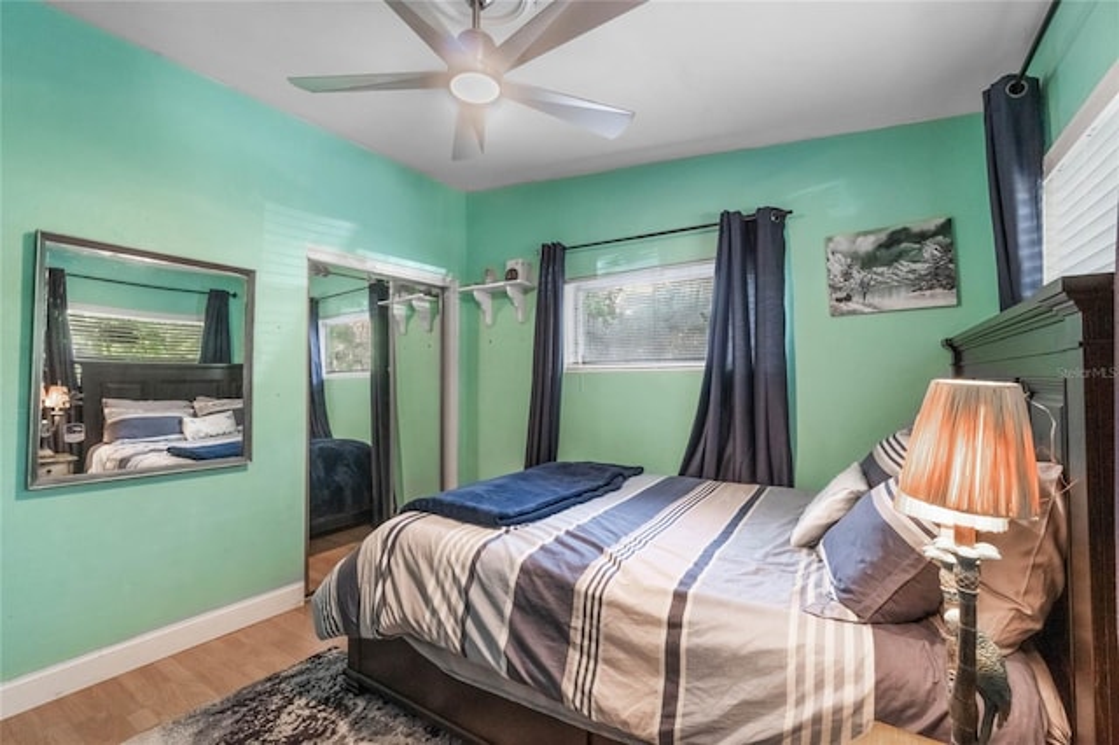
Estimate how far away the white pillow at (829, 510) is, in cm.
159.7
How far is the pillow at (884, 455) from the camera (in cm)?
190.6
